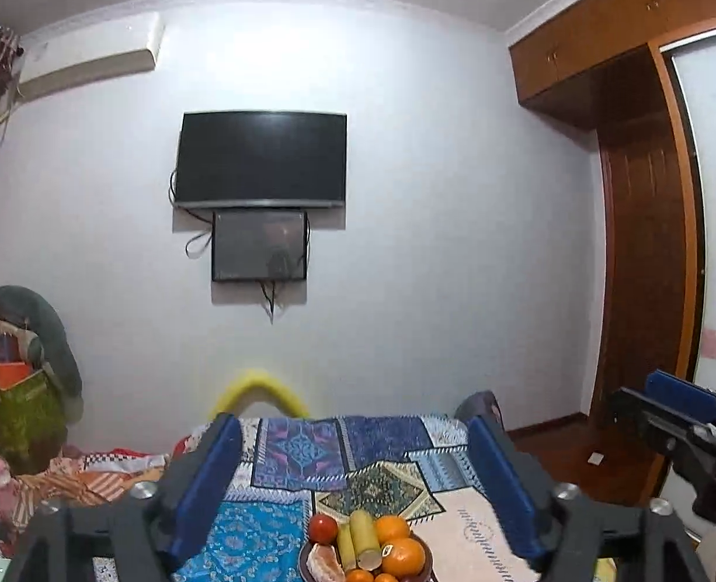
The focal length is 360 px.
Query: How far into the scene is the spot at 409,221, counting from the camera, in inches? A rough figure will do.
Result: 65in
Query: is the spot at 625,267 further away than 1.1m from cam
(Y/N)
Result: Y
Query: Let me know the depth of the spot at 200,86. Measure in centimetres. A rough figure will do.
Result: 137cm
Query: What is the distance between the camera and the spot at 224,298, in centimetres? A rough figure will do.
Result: 146cm
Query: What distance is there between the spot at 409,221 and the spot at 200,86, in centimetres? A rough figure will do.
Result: 120cm
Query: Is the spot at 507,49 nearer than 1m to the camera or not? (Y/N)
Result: N
